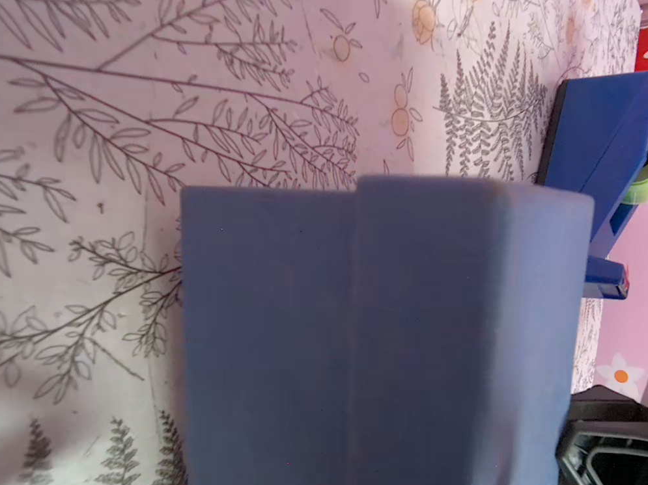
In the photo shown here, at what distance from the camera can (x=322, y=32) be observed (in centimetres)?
15.6

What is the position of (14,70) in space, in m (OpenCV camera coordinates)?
(-0.062, -0.032, 0.097)

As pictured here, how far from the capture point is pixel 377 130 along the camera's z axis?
18.3 centimetres

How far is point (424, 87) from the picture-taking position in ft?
0.671

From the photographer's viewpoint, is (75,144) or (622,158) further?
(622,158)

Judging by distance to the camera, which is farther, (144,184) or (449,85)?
(449,85)

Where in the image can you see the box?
(363, 410)

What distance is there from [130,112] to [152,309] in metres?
0.047

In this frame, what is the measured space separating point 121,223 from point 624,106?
1.092 feet

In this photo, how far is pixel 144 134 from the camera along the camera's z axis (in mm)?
116

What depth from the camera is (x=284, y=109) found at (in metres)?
0.147

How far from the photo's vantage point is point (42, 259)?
10.2 centimetres

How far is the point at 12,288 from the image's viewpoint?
99 millimetres

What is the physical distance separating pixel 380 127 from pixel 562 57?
246 millimetres

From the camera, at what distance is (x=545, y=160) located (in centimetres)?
32.6

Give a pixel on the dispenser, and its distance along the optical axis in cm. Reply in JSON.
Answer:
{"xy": [605, 140], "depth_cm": 30.1}

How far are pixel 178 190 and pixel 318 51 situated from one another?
2.70 inches

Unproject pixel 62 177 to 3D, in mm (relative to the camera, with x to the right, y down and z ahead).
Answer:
(-58, -13, 104)
